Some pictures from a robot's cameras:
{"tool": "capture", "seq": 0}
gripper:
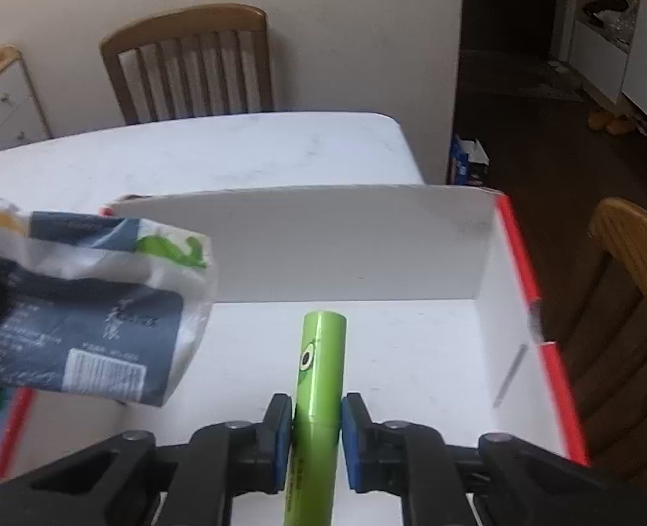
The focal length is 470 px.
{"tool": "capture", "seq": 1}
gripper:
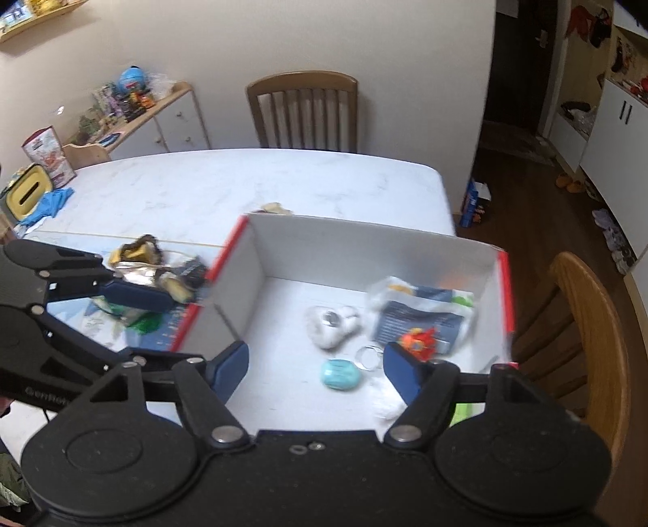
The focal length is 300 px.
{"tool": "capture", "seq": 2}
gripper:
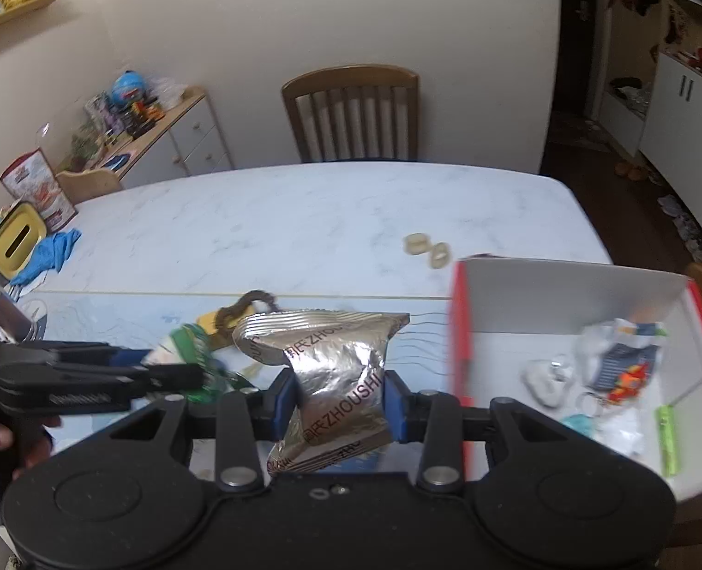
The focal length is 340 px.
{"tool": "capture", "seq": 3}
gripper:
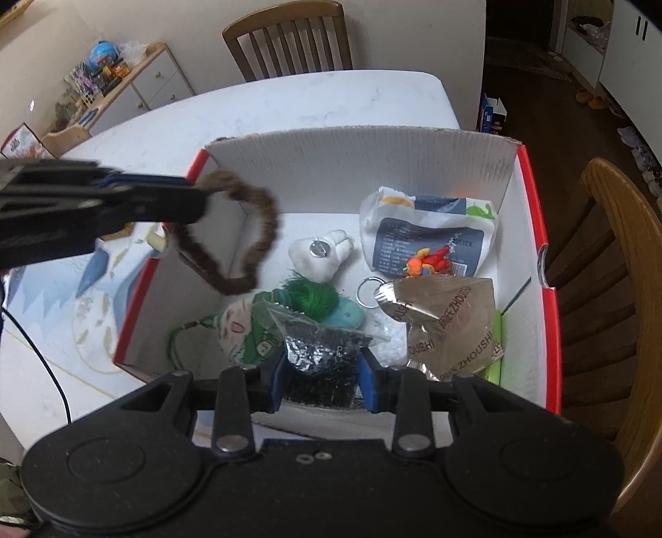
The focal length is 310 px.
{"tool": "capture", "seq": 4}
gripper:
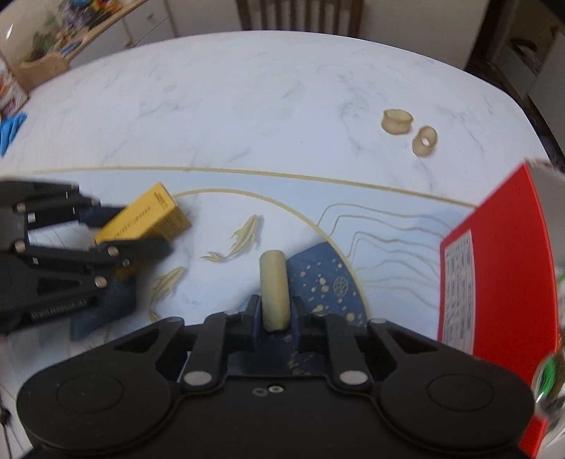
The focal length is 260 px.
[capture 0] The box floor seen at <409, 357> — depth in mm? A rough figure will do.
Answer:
330
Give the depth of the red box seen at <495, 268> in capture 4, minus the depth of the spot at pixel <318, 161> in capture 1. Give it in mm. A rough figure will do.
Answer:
-466
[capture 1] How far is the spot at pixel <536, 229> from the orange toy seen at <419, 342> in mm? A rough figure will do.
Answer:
1693
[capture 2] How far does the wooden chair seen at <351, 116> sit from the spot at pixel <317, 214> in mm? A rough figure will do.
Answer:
787
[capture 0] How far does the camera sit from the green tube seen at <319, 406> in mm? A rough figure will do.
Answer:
128
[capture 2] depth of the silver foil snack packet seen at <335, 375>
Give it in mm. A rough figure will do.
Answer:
133
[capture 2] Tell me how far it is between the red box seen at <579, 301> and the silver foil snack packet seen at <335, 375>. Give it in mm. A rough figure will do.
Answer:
281
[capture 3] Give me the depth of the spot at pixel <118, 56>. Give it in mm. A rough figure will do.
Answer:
818
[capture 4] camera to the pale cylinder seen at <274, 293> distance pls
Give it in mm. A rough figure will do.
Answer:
140
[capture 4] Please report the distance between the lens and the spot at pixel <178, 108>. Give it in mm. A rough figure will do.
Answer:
265
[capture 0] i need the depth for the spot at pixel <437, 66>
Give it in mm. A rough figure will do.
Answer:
1243
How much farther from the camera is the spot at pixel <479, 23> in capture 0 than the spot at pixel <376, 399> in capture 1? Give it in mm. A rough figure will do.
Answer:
2196
